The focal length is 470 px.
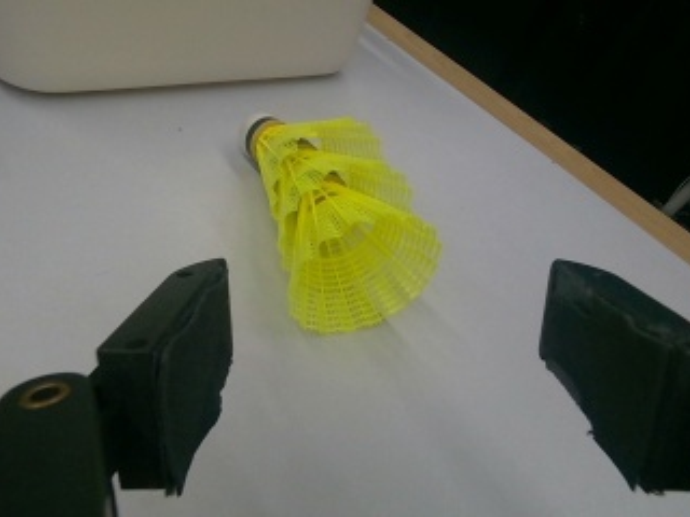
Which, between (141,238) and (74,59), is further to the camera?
(74,59)

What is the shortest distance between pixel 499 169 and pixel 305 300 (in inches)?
8.29

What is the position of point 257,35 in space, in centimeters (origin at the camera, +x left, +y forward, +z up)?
(5.5, 29.2, 14.0)

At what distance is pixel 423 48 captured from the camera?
0.513 metres

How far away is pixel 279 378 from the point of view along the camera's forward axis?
18.2cm

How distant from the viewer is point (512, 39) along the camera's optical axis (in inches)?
52.76

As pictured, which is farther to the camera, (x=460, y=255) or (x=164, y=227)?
(x=460, y=255)

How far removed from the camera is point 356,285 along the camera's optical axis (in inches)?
8.30

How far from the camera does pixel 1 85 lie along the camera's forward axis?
0.816 feet

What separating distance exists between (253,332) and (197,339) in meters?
0.116

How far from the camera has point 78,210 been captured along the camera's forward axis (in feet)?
0.686

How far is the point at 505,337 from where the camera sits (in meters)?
0.230

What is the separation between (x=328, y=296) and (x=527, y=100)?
145.9 cm

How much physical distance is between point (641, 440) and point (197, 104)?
0.284m

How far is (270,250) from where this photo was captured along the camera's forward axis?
0.225 m

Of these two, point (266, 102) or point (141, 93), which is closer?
point (141, 93)

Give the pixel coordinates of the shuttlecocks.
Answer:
(343, 227)

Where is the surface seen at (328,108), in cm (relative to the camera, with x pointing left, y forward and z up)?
(1.1, 33.1, 10.6)
